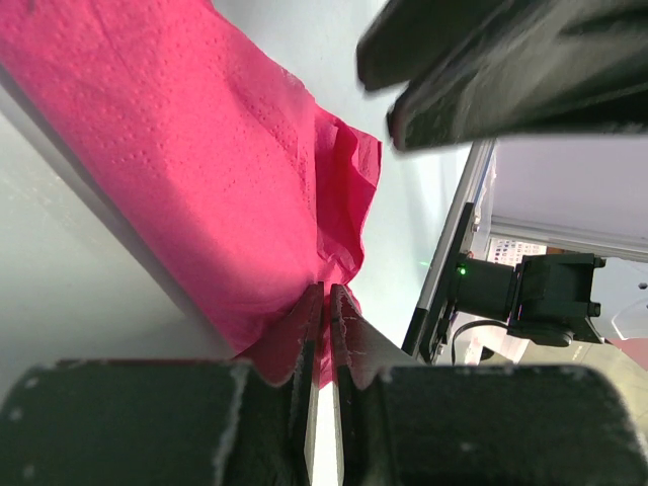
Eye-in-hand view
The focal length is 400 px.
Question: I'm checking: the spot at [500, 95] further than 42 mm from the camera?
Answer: Yes

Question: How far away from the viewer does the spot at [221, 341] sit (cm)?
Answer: 12.7 cm

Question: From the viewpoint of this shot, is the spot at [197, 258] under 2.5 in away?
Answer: No

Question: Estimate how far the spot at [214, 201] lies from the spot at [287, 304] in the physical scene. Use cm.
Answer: 4.4 cm

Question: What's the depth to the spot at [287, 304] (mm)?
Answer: 125 mm

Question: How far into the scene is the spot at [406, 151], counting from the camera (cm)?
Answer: 9.3 cm

